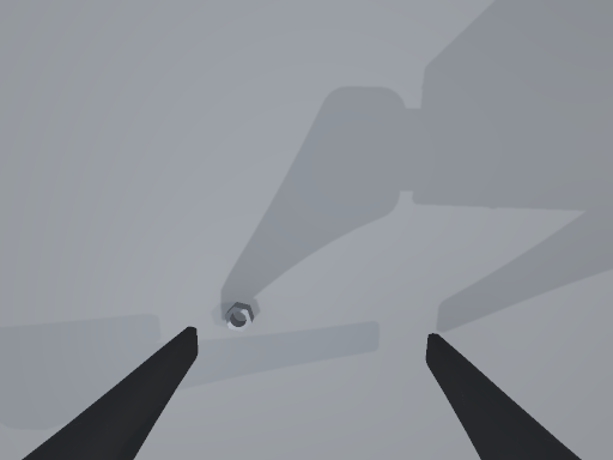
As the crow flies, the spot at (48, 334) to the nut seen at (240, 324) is 8.5 cm.
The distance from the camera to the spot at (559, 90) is 11.2 cm.
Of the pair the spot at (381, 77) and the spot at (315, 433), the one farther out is the spot at (315, 433).
